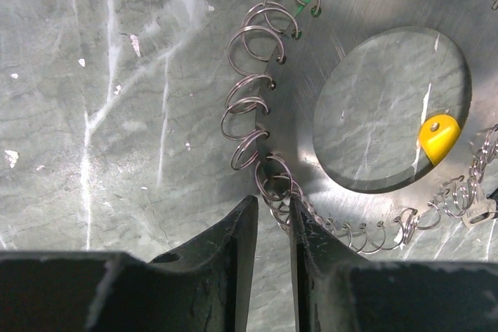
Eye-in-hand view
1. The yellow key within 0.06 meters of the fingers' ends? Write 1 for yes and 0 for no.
0
